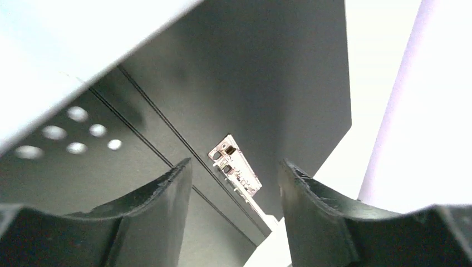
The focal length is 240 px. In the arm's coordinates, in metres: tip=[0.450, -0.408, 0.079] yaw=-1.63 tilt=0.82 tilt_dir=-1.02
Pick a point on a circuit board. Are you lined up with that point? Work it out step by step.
Circuit board: at (239, 169)
Where the gripper would land if lowered straight down: (190, 137)
Error right in the picture ~ 0.053 m
Error up in the picture ~ -0.055 m
Picture right, in the arm's axes = (cos(yaw), sin(yaw)) = (cos(-1.63), sin(-1.63)) = (-0.059, -0.998)
Picture up, in the arm's axes = (-sin(yaw), cos(yaw)) = (0.998, -0.059)
Move = error right * picture right + error up * picture up = 0.053 * (-0.059, -0.998) + (-0.055) * (0.998, -0.059) = (-0.058, -0.050) m
Goal = tip + move = (0.450, -0.408) + (-0.058, -0.050) = (0.392, -0.458) m
Length of the move = sqrt((-0.058)**2 + (-0.050)**2) = 0.077 m
Lined up (within 0.02 m)? 0.077 >= 0.02, so no
